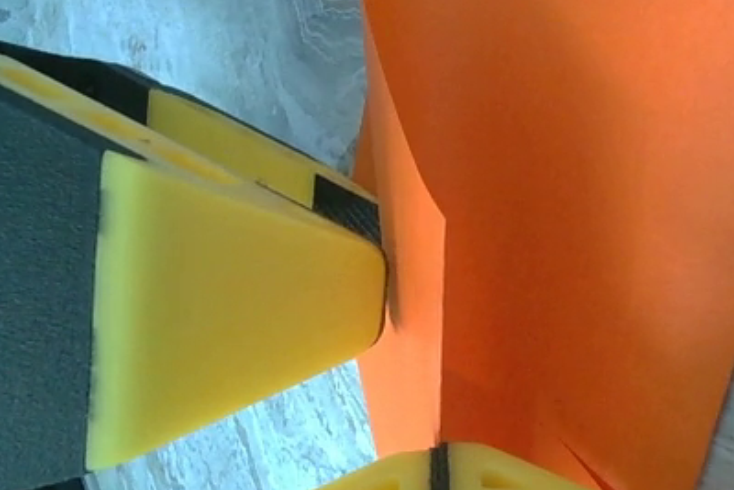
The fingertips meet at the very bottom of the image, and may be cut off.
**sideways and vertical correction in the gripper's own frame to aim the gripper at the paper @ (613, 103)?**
Shift 2.4 cm to the right and 4.3 cm up.

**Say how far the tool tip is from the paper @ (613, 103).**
5.6 cm, roughly.

